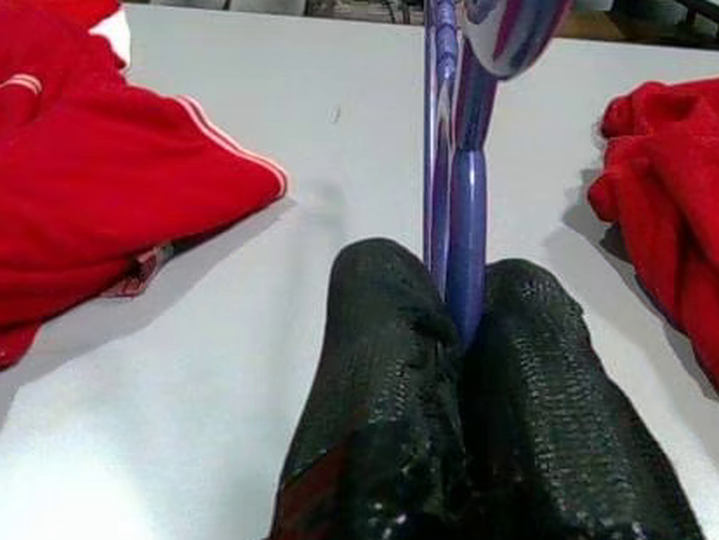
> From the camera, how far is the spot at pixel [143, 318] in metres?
Depth: 0.288 metres.
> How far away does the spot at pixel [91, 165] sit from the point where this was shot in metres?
The spot at pixel [91, 165] sits about 0.308 metres away.
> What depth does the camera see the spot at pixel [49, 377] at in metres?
Close to 0.257 metres.
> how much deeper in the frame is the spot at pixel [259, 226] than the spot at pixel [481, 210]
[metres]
Looks like 0.266 metres.
